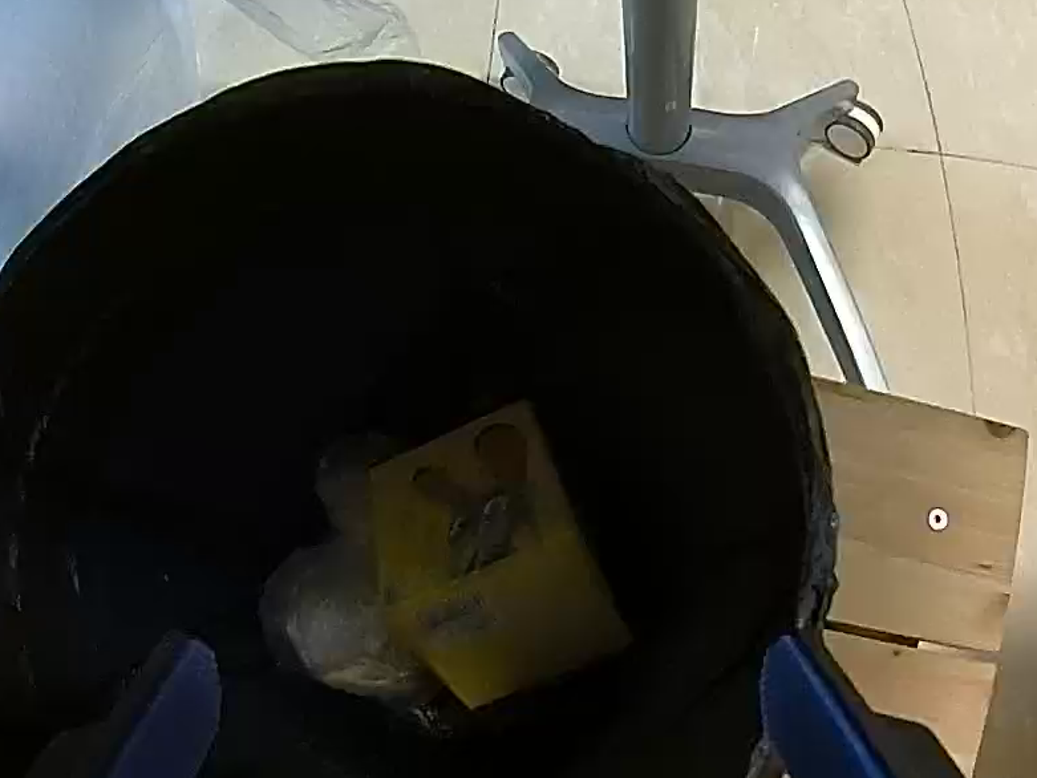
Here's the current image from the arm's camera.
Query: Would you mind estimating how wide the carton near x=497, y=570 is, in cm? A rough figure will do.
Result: roughly 8 cm
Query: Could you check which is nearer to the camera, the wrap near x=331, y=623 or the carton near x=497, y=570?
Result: the carton
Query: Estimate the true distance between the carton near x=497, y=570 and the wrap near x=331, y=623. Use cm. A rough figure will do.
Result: roughly 9 cm
